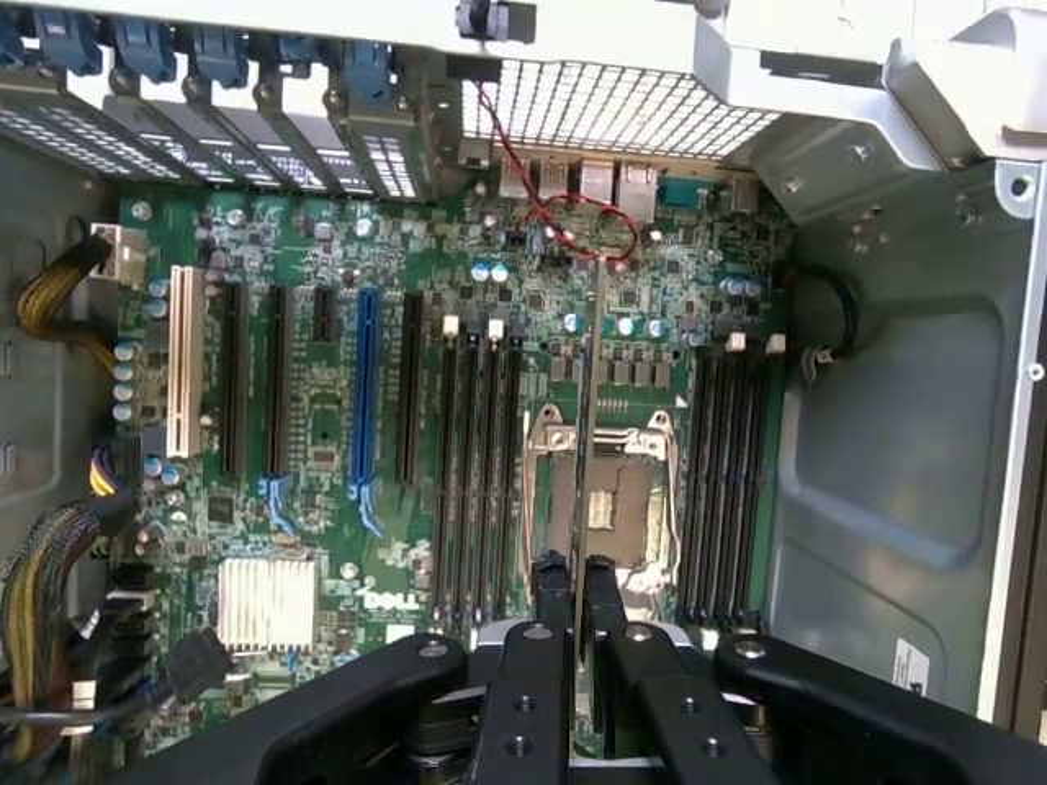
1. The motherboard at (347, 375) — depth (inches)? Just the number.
12.1
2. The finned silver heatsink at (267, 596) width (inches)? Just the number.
1.7
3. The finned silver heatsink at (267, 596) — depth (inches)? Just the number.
11.9
